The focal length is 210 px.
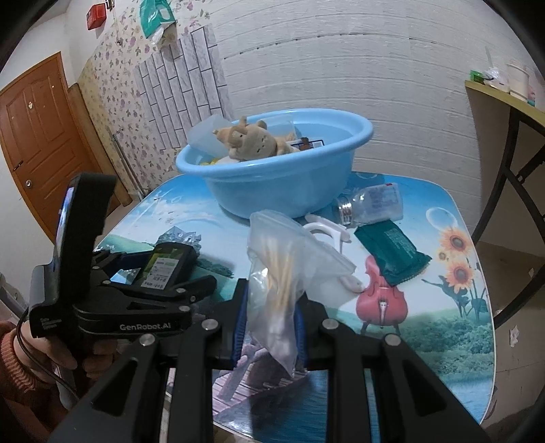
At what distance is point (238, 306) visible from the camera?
8.9 cm

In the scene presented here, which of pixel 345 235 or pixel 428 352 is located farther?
pixel 345 235

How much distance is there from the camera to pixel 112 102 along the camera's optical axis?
3.217 ft

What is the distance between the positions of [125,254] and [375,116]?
0.750 metres

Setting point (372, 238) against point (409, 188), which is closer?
point (372, 238)

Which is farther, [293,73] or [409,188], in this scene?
[293,73]

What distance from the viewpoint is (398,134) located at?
1.834ft

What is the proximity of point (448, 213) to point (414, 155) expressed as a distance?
1.726ft

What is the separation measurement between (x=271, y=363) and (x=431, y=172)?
80.1cm

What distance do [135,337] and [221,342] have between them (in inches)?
3.03

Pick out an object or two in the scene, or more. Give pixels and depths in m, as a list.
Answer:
- round blue plastic basin (283, 177): 0.183 m
- picture-printed counter (426, 307): 0.130 m

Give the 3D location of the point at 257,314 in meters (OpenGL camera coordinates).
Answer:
(-0.007, -0.049, -0.114)

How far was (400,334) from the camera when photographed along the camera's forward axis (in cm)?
12.1

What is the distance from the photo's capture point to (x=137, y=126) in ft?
3.506

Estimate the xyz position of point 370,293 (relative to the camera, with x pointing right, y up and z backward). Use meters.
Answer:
(0.084, -0.053, -0.156)

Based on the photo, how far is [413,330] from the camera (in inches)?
4.74

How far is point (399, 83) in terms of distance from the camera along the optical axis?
43.7 cm

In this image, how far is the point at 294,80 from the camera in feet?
1.941
